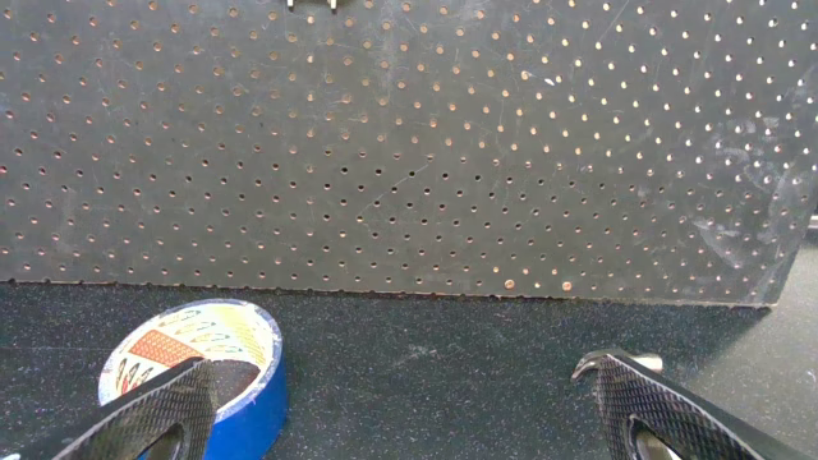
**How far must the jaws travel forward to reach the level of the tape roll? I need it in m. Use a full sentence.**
Projected onto the approach axis, the distance from the fingertips to the tape roll comes to 0.131 meters.

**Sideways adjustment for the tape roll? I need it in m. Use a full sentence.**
The lateral shift required before the jaws line up with the tape roll is 0.121 meters to the left.

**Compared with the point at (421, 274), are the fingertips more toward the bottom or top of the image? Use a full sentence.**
The fingertips are closer to the bottom edge than the point at (421, 274).

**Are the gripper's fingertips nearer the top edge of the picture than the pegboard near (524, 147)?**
No.

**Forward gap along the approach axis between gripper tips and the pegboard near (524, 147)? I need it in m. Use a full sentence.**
The gripper's remaining advance to be level with the pegboard is 0.239 meters.

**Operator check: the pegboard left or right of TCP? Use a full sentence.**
Horizontally, the pegboard is offset from the gripper to the right.

